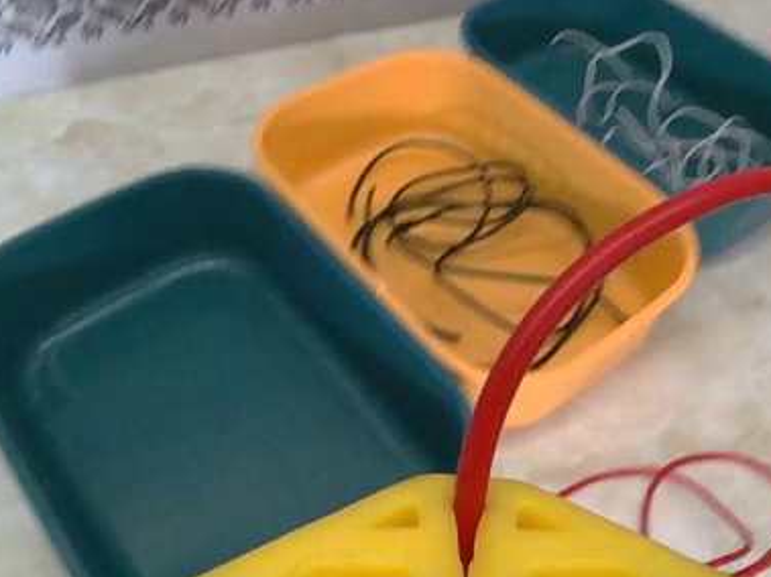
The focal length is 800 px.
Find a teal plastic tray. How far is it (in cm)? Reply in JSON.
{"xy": [192, 385], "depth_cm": 41.4}
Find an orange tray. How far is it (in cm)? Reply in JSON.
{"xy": [314, 143], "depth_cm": 50.4}
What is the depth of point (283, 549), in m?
0.074
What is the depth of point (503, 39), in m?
0.593
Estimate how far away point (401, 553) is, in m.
0.073
